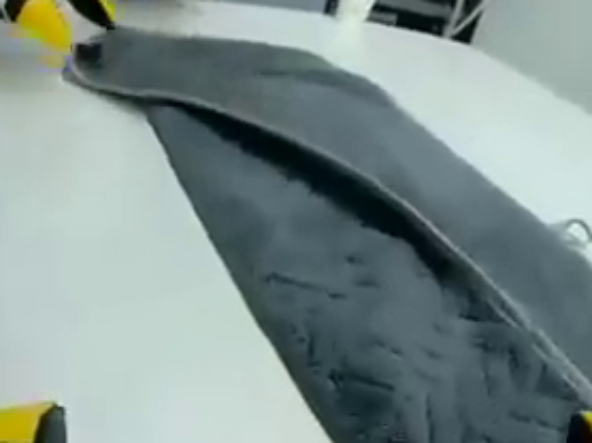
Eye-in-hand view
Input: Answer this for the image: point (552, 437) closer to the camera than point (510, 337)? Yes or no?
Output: yes
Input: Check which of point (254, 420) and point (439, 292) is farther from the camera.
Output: point (439, 292)
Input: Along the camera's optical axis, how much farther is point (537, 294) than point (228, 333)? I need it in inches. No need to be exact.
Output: approximately 2 inches
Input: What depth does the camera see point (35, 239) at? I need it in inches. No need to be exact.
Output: approximately 7 inches
